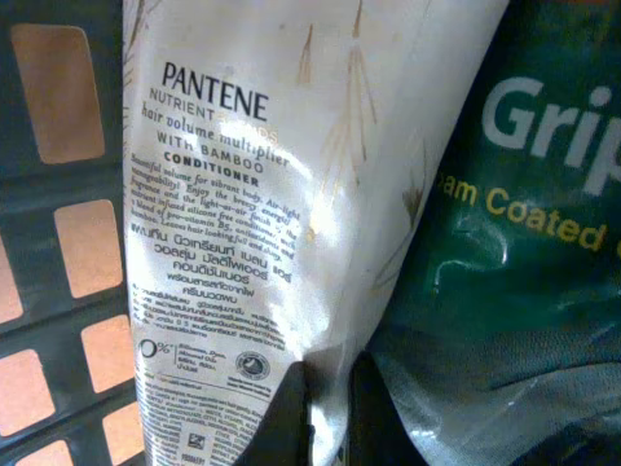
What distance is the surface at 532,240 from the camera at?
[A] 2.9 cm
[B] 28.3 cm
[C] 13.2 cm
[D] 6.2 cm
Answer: D
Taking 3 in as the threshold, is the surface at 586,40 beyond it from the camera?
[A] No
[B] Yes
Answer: A
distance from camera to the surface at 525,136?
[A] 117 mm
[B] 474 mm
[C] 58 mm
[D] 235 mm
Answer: C
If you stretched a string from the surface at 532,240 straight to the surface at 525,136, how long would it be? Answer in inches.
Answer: 0.6 in
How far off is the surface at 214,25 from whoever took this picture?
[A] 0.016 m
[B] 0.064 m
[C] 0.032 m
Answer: B
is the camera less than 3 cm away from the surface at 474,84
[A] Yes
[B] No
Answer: B
